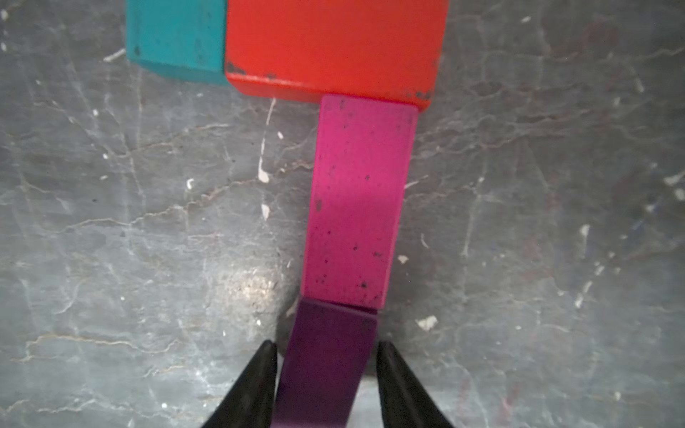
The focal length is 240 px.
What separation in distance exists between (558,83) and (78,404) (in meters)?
0.23

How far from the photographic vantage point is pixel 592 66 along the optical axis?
7.6 centimetres

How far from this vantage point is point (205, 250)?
0.10 m

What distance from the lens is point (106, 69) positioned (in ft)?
0.28

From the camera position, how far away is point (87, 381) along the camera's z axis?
110 mm

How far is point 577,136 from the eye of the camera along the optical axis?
81 mm

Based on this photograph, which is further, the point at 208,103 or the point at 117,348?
the point at 117,348

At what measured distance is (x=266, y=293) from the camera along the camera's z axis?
0.10 metres

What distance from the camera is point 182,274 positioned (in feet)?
0.32

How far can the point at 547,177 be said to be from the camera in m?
0.08

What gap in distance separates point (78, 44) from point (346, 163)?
0.10 m

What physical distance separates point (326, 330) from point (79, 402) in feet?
0.42

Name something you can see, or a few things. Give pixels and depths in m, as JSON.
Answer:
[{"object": "purple block", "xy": [325, 356], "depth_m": 0.085}]

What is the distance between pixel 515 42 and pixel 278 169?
0.284 feet

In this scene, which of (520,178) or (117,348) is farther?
(117,348)

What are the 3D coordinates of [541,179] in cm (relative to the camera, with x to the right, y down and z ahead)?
(7.4, -1.1, 8.4)

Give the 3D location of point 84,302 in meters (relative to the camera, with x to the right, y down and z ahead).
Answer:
(-0.105, 0.035, 0.102)
